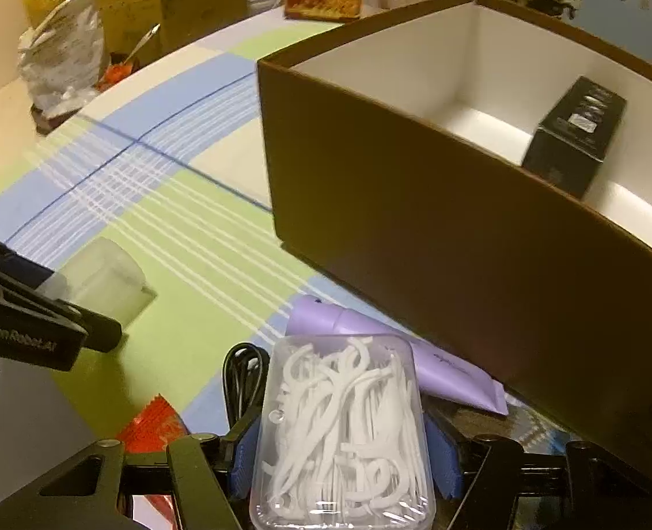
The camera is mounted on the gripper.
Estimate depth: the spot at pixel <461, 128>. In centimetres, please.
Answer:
about 34.9 cm
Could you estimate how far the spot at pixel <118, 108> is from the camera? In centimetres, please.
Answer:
about 38.3 cm
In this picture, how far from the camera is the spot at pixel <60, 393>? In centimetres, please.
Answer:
about 19.3 cm
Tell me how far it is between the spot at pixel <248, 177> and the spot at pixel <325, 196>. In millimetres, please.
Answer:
about 113 mm
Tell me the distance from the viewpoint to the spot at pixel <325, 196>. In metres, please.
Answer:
about 0.211 m
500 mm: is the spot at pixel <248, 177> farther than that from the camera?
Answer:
no
